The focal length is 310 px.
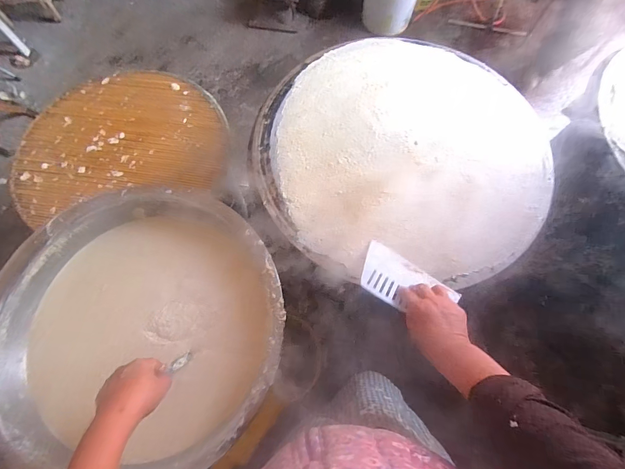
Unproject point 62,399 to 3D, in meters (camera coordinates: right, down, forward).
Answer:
(-0.479, 0.316, 0.602)

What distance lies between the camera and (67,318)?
0.668 metres

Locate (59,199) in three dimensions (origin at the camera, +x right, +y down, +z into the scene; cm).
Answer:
(-68.5, -9.5, 85.0)

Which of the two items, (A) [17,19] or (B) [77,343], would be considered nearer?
(B) [77,343]

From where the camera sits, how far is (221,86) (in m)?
1.687

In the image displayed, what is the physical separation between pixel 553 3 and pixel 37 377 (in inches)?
98.89

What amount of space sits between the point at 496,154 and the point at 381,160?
0.252m

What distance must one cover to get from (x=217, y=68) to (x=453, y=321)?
181.0cm

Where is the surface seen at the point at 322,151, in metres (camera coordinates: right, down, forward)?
(0.022, -0.177, 0.669)

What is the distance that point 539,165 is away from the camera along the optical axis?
670 mm

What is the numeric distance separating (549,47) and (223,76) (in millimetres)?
1780

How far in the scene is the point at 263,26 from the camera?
1820 mm

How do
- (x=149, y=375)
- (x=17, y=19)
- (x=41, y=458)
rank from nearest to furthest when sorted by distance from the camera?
(x=149, y=375), (x=41, y=458), (x=17, y=19)

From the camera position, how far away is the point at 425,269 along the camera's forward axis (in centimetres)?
59.1

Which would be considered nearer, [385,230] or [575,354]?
[385,230]

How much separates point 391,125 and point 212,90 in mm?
1316

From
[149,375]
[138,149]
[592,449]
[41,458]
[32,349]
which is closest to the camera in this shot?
[592,449]

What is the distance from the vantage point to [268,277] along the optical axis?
61.2 cm

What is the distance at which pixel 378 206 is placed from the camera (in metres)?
0.629

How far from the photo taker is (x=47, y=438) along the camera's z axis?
0.562m

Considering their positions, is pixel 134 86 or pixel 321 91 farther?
pixel 134 86

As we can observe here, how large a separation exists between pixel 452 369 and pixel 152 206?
2.110 ft

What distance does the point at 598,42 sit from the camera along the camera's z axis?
1.563 metres
